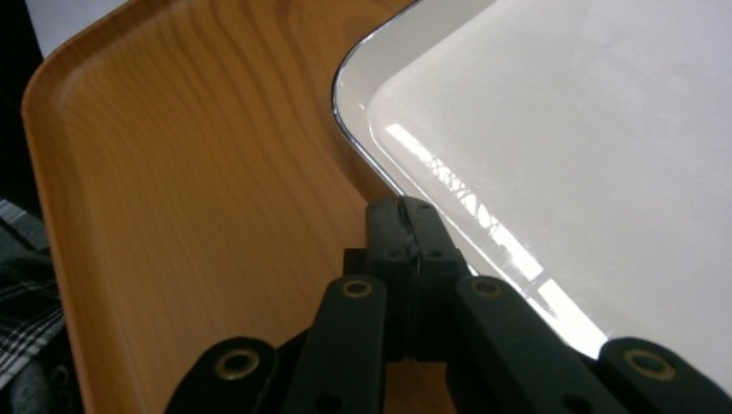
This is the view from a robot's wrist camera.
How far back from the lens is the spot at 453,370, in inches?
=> Somewhere near 3.0 in.
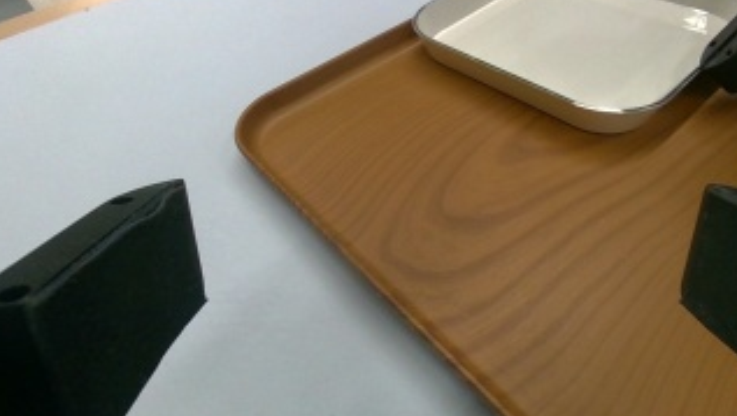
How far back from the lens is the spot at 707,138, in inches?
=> Somewhere near 8.4 in.
